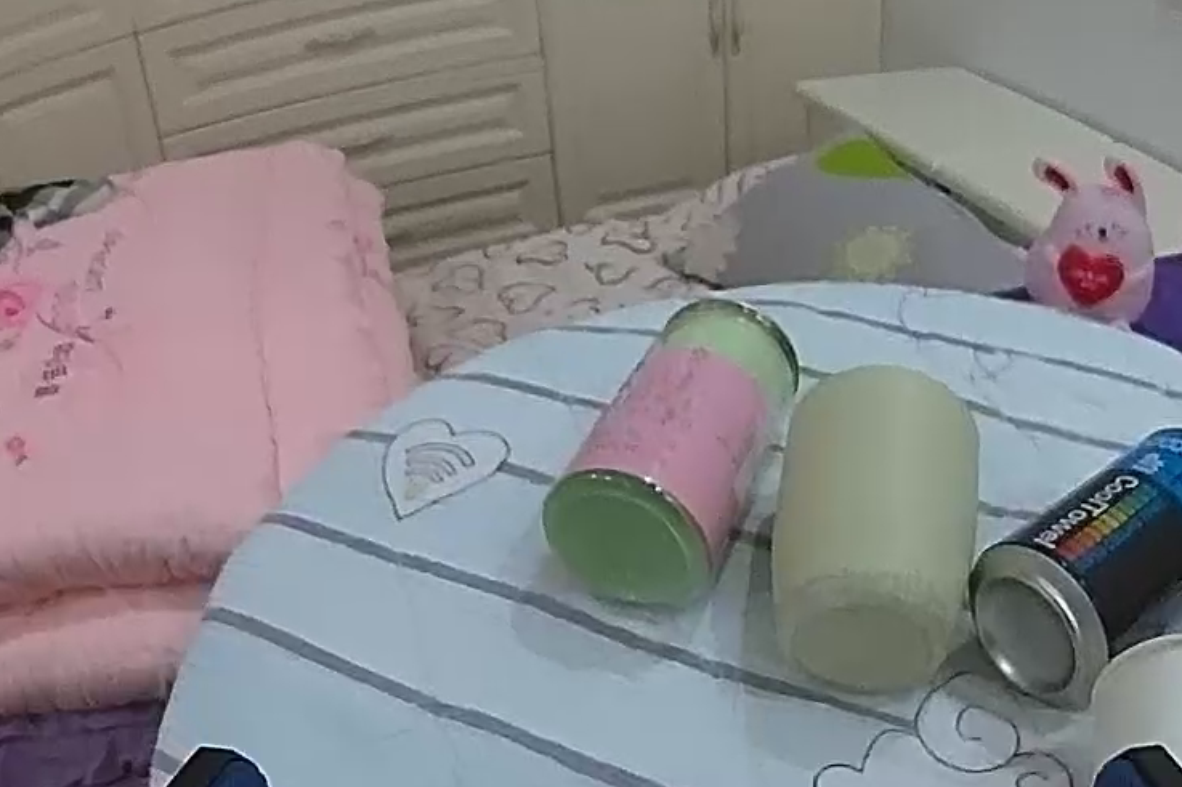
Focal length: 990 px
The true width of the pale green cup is 7 centimetres.
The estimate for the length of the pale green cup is 12 centimetres.
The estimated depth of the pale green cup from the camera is 33 centimetres.
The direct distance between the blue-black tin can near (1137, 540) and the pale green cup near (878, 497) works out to 9 centimetres.
